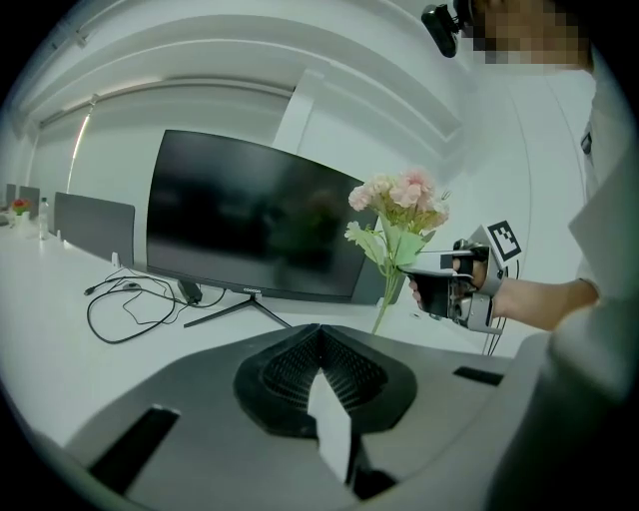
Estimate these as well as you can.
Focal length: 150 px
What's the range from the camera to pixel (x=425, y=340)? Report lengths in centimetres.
It's 47.4 cm away.

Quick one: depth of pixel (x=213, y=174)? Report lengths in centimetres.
Roughly 26.7 cm from the viewpoint.

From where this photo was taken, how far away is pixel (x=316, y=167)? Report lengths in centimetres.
Its depth is about 33.3 cm.

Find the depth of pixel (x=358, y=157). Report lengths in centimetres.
Maybe 59.1 cm.

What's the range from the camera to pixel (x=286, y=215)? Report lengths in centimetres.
Pixel (x=286, y=215) sits about 34.5 cm away.

